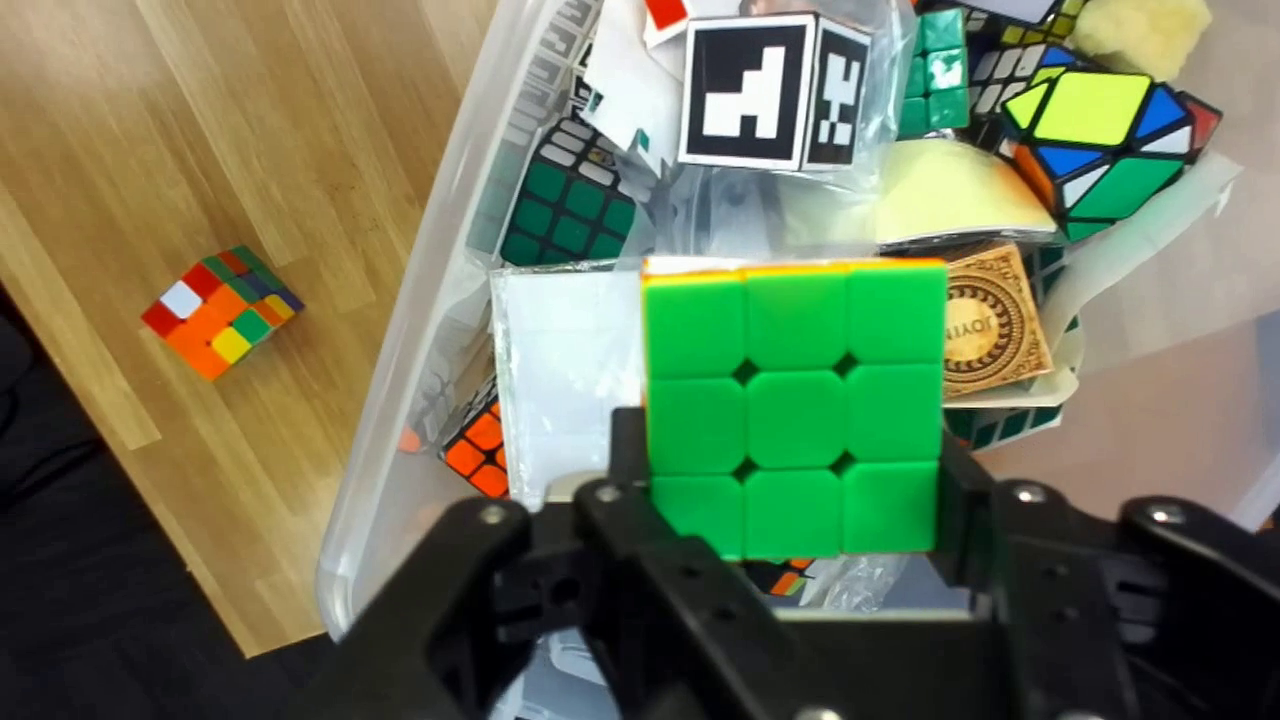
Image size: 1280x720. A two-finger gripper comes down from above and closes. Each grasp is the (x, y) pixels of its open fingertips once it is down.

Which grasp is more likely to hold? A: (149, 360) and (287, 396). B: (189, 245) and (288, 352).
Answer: B

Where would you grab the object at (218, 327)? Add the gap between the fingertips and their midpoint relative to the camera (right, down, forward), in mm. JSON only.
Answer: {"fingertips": [[177, 254], [280, 361]], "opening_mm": 87, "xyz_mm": [-258, -34, 463]}

